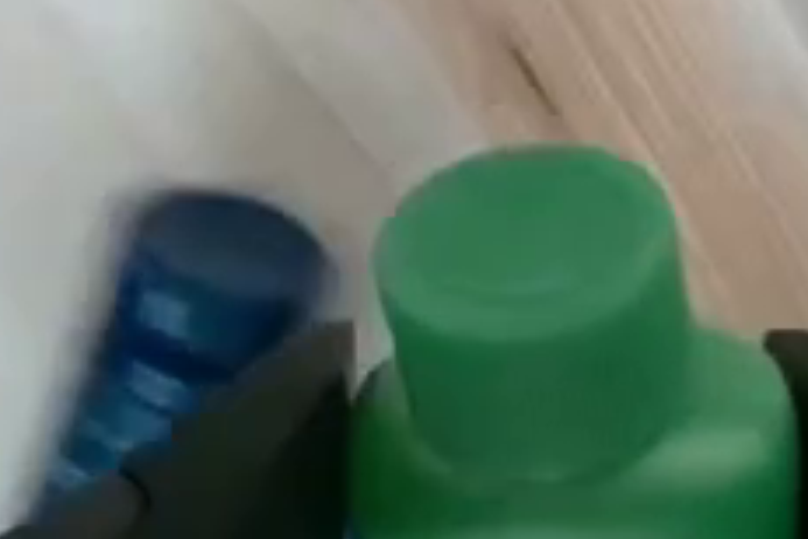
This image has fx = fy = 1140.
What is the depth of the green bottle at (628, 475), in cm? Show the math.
True span ≈ 3.4 cm
Edge pixels: (354, 479), (795, 474)
Span in the image = √((795 - 354)² + (479 - 474)²) = 441 px
Depth = focal length × true span / span in the image = 1140 × 3.4 / 441 = 8.8 cm
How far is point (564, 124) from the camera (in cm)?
15.8
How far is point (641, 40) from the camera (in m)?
0.154
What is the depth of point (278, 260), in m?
0.152
